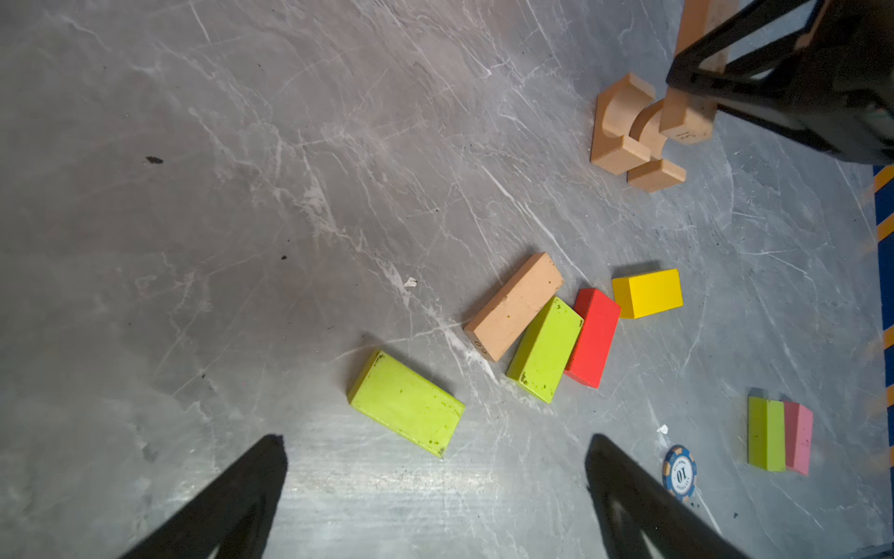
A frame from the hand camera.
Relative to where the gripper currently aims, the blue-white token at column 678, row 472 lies 20.5 centimetres right and 16.8 centimetres down.
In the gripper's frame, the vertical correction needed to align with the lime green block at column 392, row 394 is 4.1 centimetres down.
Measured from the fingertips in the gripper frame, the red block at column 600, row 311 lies 12.2 centimetres right, 3.7 centimetres down and 12.9 centimetres forward.
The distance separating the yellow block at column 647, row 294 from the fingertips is 22.9 centimetres.
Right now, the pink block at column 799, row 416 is 43.7 centimetres from the gripper tips.
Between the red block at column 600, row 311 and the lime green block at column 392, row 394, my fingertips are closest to the lime green block.
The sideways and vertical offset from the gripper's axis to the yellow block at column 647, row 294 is 16.9 centimetres right and 3.6 centimetres down.
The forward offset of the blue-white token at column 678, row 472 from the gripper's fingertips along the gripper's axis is 10.1 centimetres.
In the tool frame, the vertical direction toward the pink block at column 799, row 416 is down.
